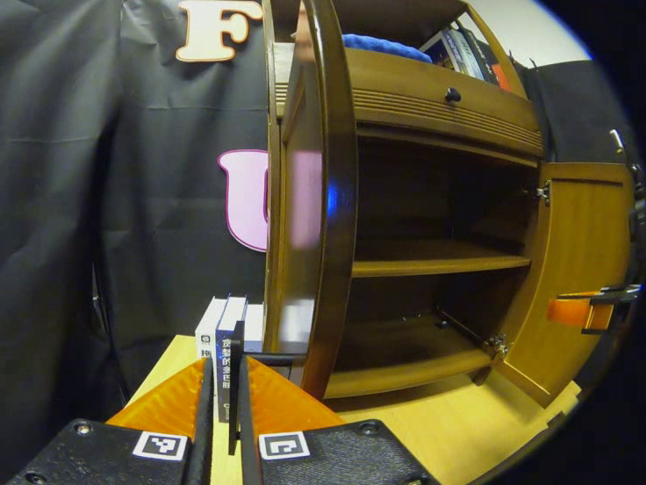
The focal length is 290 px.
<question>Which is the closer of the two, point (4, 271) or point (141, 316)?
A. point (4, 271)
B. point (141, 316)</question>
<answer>A. point (4, 271)</answer>
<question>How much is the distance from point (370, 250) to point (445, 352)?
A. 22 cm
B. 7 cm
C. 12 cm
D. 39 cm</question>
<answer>D. 39 cm</answer>
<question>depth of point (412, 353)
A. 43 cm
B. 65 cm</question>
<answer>B. 65 cm</answer>
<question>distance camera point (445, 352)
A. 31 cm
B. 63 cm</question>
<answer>B. 63 cm</answer>
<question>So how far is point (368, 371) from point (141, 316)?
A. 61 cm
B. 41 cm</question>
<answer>A. 61 cm</answer>
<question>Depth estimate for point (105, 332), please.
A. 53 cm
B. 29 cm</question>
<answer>A. 53 cm</answer>
